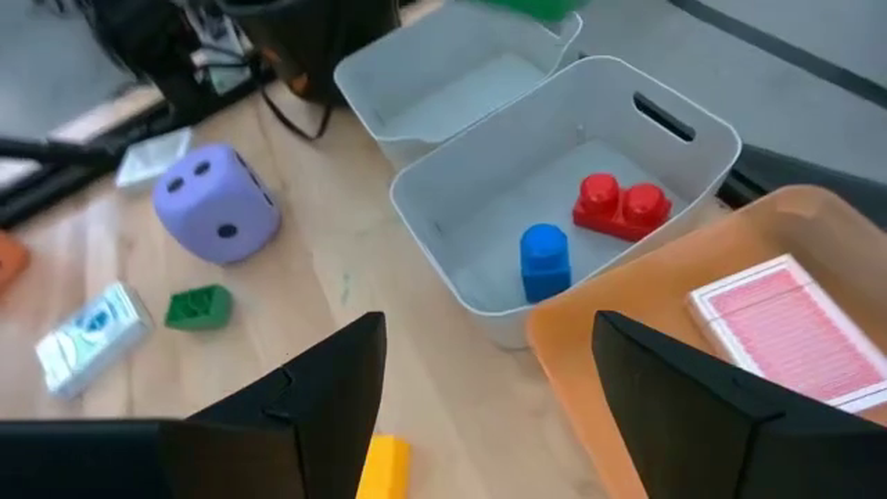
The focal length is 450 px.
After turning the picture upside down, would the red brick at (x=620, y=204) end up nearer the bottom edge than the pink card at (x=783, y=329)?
yes

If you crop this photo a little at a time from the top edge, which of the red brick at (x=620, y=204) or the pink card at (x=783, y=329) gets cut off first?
the red brick

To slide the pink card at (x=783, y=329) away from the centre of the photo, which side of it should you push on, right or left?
left

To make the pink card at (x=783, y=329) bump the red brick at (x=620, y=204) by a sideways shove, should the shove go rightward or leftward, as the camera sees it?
leftward

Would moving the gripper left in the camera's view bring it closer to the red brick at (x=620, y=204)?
no

